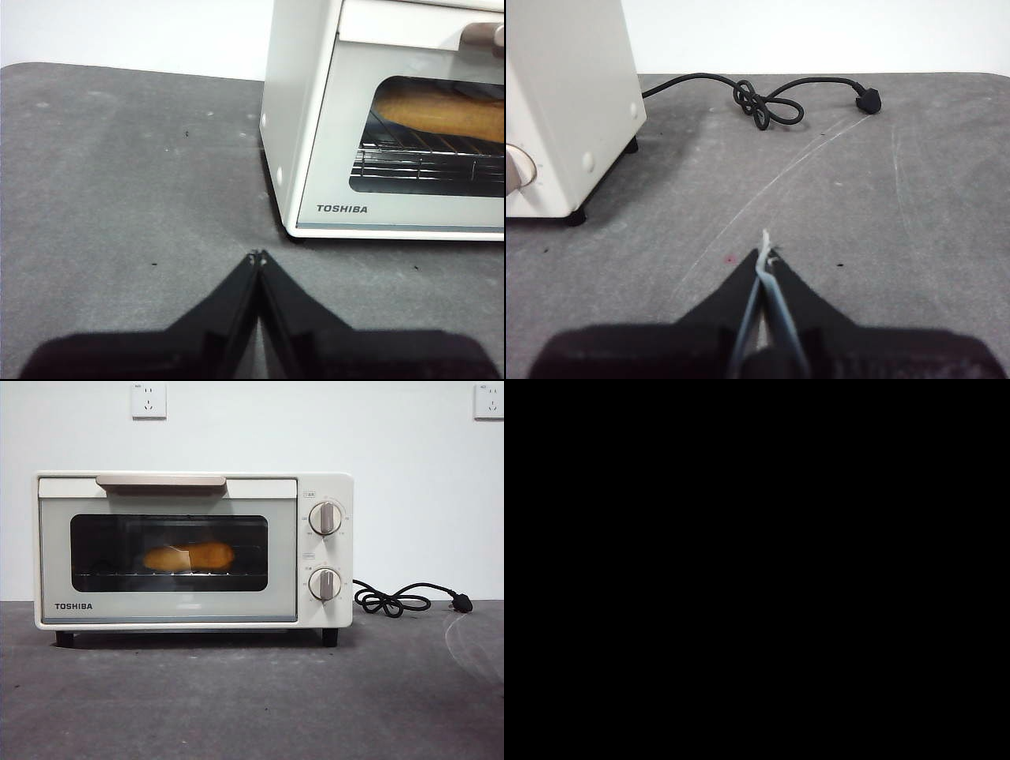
Q1. Estimate depth: the point at (300, 358). (Unit: m)
A1. 0.06 m

Q2. Farther one, the point at (188, 143) or the point at (237, 261)?
A2. The point at (188, 143)

Q3. I want the depth gap: how far behind the point at (154, 282) is the point at (213, 242)? (Unit: m)
A3. 0.04 m

Q4. Distance between the point at (1, 188) and the point at (213, 242) please
(Unit: m)
A4. 0.21 m

